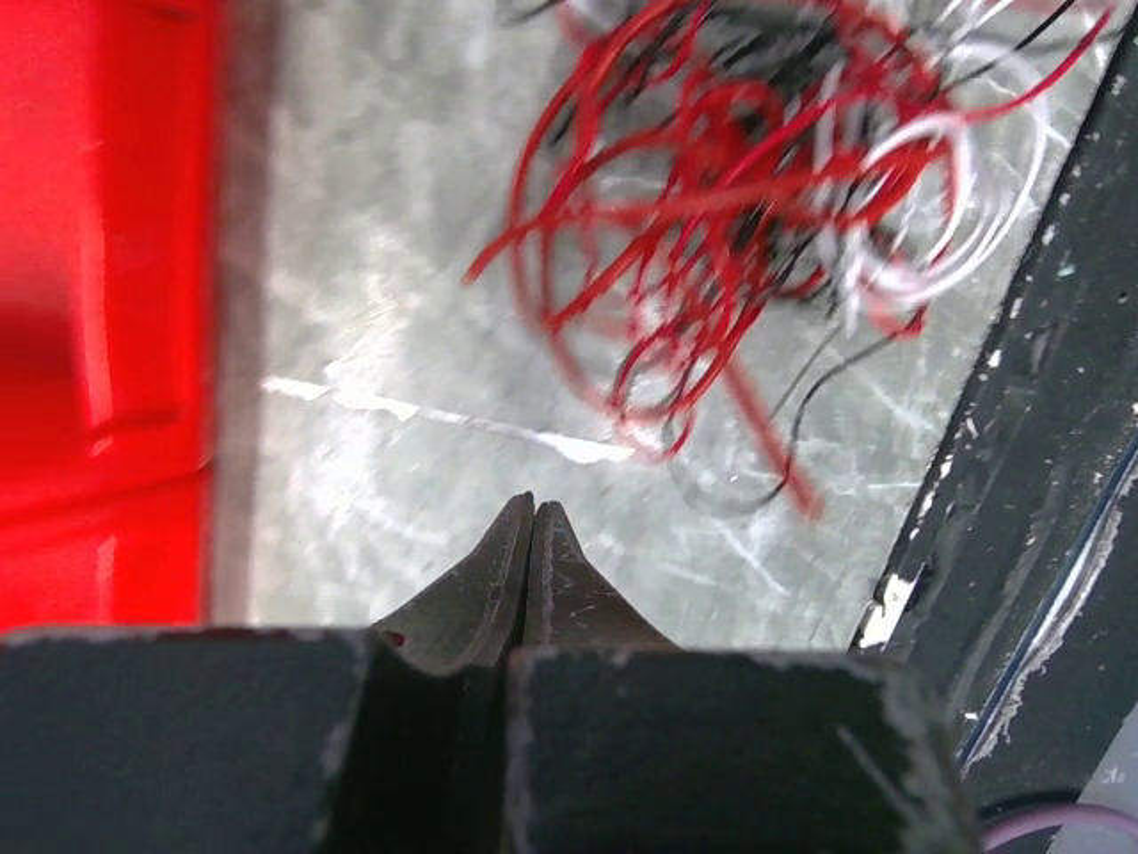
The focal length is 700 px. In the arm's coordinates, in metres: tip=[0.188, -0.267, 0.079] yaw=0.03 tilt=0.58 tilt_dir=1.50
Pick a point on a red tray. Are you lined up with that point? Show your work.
Red tray: at (109, 80)
Spot straight below the gripper: (534, 422)
Gap right in the picture ≈ -0.084 m
Gap up in the picture ≈ 0.087 m
Picture right, in the arm's axes = (cos(yaw), sin(yaw)) = (cos(0.03), sin(0.03)) = (1.000, 0.030)
Picture up, in the arm's axes = (-sin(yaw), cos(yaw)) = (-0.030, 1.000)
Move = gap right × picture right + gap up × picture up = -0.084 × (1.000, 0.030) + 0.087 × (-0.030, 1.000) = (-0.087, 0.084) m
New position = tip + move = (0.188, -0.267) + (-0.087, 0.084) = (0.101, -0.183) m
Distance to move = √((-0.087)² + 0.084²) = 0.121 m
Lined up (within 0.02 m)? 0.121 ≥ 0.02, so no
